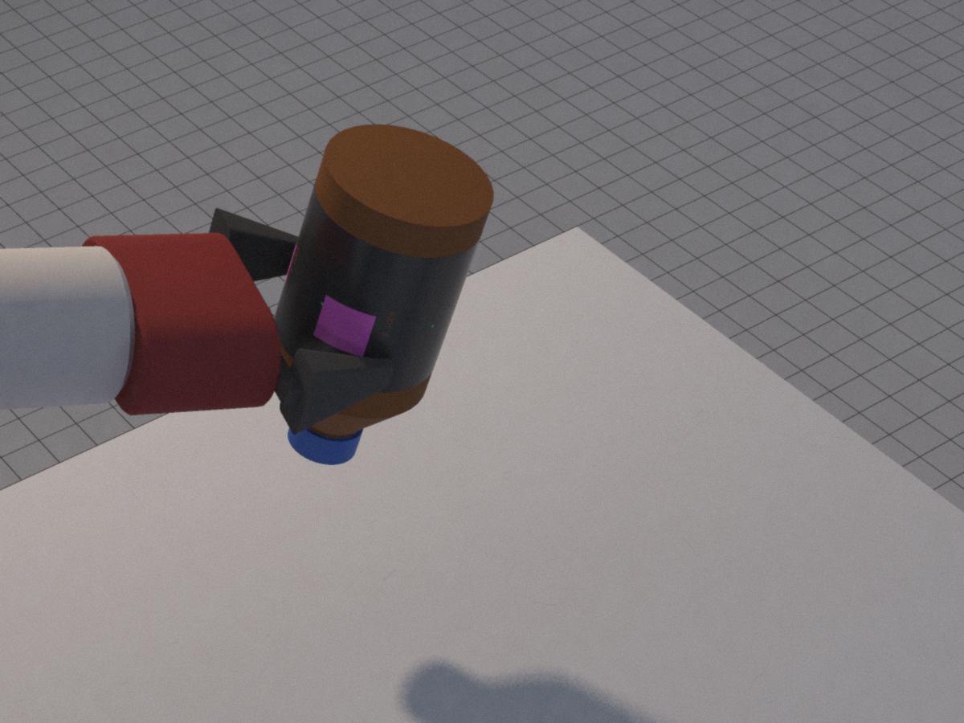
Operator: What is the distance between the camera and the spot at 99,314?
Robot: The spot at 99,314 sits about 0.87 metres away.
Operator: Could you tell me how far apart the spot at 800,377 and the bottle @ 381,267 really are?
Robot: Straight line: 1.78 metres.
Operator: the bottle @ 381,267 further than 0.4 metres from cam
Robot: yep
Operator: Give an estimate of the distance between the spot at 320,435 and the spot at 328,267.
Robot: I'd say 0.09 metres.
